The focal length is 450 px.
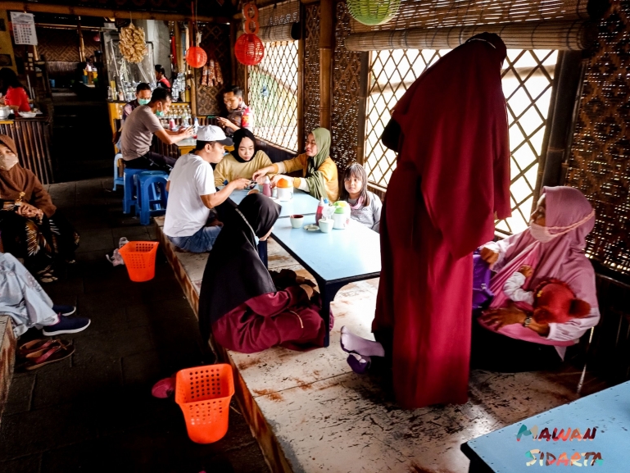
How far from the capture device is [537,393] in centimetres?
254

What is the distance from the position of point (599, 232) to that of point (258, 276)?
201 cm

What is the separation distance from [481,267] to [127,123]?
5203 millimetres

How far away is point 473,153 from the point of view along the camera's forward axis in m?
1.88

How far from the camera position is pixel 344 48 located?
4977mm

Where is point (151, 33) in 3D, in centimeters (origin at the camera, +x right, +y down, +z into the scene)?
(-434, -538, 1204)

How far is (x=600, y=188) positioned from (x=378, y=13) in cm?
177

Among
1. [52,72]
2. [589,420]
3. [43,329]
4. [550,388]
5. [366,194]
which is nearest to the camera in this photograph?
[589,420]

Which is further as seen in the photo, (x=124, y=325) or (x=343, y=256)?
(x=124, y=325)

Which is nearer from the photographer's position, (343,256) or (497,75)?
(497,75)

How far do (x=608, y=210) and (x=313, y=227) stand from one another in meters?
1.90

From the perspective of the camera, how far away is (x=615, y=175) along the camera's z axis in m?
2.54

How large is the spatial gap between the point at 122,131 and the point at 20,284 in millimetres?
3780

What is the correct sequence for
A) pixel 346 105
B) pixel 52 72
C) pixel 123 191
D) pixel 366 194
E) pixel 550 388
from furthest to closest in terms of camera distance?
pixel 52 72, pixel 123 191, pixel 346 105, pixel 366 194, pixel 550 388

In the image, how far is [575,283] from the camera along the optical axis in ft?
7.78

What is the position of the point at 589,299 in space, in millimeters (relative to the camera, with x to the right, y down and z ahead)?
(1420, 327, 2355)

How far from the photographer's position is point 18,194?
420cm

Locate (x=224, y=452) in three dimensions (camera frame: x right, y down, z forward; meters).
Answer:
(-0.48, 1.15, 2.42)

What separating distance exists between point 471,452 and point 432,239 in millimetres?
977

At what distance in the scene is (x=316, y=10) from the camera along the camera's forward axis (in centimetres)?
542

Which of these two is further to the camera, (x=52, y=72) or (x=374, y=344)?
(x=52, y=72)

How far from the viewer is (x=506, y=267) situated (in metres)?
2.69

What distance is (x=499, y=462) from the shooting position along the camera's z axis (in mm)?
1205
